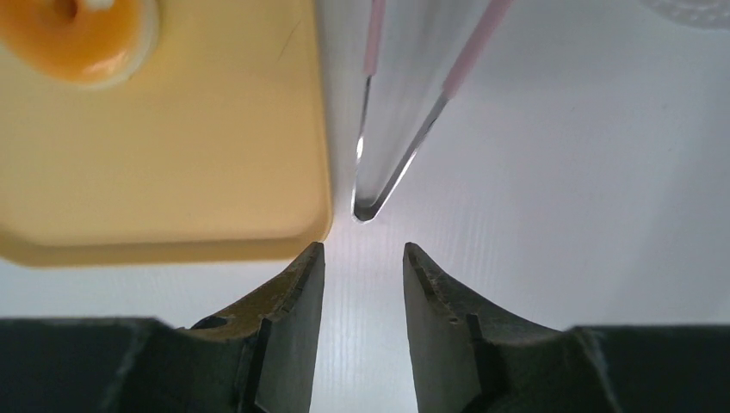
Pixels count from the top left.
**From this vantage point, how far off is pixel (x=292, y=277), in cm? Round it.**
10 cm.

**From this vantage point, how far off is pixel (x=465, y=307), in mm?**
85 mm.

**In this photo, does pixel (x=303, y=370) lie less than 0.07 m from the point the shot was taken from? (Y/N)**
N.

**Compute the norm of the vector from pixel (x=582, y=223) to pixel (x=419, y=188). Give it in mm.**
106 mm.

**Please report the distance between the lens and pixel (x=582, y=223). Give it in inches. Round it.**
9 in.

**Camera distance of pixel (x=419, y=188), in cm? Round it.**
22 cm.

